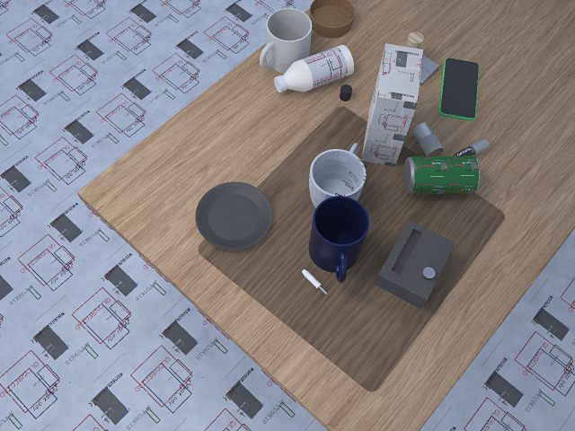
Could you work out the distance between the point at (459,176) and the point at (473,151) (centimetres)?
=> 10.4cm
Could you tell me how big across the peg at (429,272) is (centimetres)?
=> 1.9cm
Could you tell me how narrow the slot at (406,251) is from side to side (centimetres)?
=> 1.6cm
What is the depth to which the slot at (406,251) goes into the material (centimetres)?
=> 0.9cm
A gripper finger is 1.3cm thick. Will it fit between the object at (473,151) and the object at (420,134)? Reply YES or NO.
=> YES
